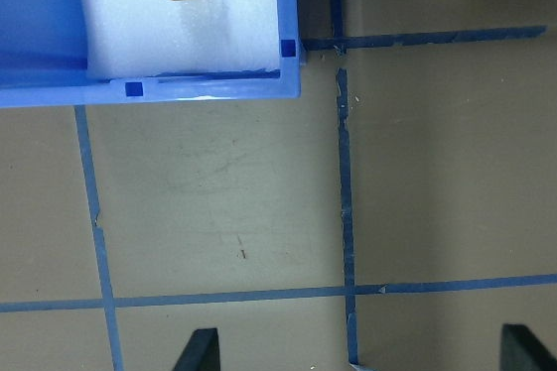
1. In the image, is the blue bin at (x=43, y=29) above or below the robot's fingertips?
above
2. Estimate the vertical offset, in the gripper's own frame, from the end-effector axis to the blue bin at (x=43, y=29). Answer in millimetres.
up by 141 millimeters
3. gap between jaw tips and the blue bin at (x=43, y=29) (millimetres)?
318 millimeters
